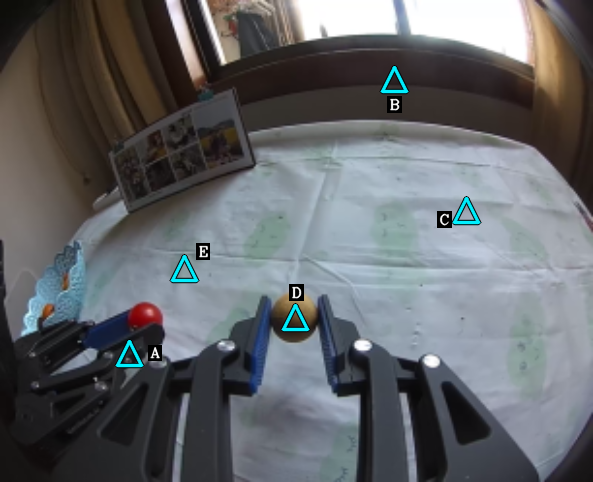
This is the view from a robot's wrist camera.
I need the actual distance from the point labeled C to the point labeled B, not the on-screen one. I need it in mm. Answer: 523 mm
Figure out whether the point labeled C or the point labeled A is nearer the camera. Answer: the point labeled A
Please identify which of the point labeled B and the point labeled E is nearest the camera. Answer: the point labeled E
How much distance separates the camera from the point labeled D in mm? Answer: 109 mm
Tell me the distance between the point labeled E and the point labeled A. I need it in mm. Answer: 132 mm
